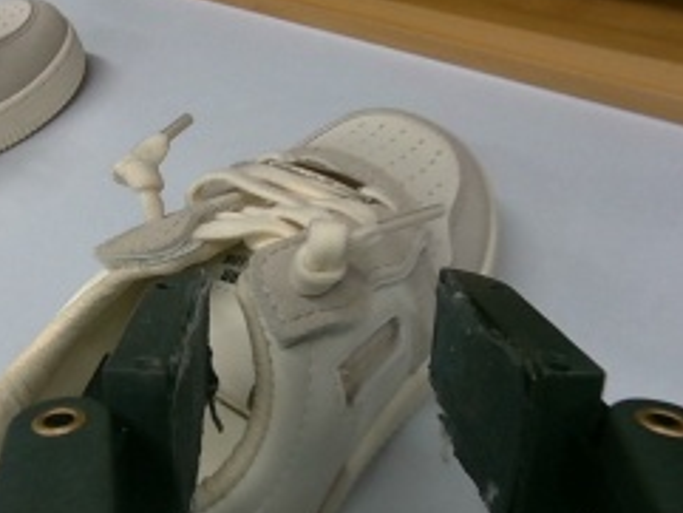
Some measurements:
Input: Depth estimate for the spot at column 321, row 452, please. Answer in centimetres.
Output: 11.3 centimetres
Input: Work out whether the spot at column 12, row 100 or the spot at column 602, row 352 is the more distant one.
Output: the spot at column 12, row 100
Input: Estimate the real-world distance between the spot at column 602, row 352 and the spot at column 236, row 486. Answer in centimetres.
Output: 11.5 centimetres
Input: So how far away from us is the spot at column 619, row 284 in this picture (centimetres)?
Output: 18.6 centimetres
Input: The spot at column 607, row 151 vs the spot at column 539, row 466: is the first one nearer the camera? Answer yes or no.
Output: no
